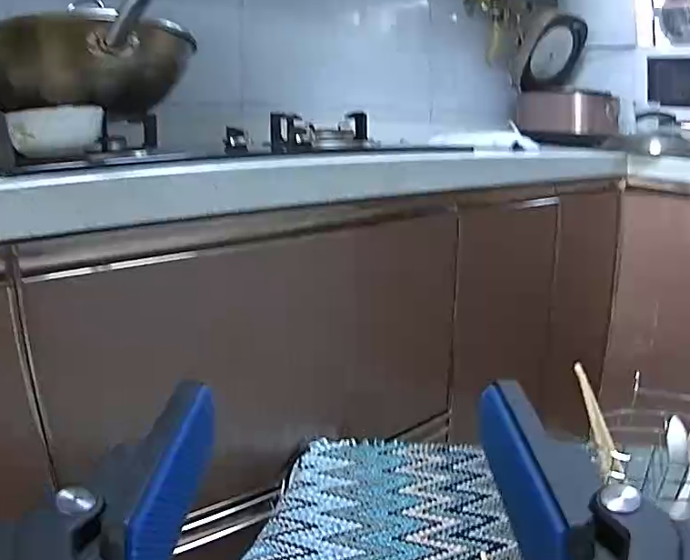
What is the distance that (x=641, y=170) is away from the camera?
1087 mm

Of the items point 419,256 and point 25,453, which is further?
point 419,256

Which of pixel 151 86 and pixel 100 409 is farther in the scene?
pixel 151 86

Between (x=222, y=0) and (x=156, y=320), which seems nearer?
(x=156, y=320)

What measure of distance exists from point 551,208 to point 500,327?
0.233 metres

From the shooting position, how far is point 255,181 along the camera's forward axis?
21.07 inches

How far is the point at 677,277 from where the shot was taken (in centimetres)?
106.4

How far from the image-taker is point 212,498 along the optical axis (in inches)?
23.31

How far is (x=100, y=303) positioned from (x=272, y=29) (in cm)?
88.2

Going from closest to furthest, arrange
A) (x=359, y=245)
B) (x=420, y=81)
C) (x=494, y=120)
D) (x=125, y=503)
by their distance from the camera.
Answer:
(x=125, y=503) < (x=359, y=245) < (x=420, y=81) < (x=494, y=120)

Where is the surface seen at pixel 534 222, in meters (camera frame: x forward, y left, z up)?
(0.897, -0.317, 0.094)

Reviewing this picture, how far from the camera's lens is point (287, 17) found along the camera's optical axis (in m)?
1.153

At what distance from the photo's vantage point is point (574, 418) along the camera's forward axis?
47.60 inches

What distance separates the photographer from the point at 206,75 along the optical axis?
1069 mm

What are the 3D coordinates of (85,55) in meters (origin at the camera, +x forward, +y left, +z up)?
(0.542, 0.292, 0.248)

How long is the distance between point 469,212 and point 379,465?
37.2 cm

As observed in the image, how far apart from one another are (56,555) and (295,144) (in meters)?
0.815

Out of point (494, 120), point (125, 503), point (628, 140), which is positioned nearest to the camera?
point (125, 503)

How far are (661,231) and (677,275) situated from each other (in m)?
0.103

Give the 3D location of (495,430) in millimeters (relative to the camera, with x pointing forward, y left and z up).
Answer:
(114, -32, -33)

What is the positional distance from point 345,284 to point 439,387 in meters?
0.270

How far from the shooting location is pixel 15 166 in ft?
1.658

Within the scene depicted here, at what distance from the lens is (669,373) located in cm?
110.6
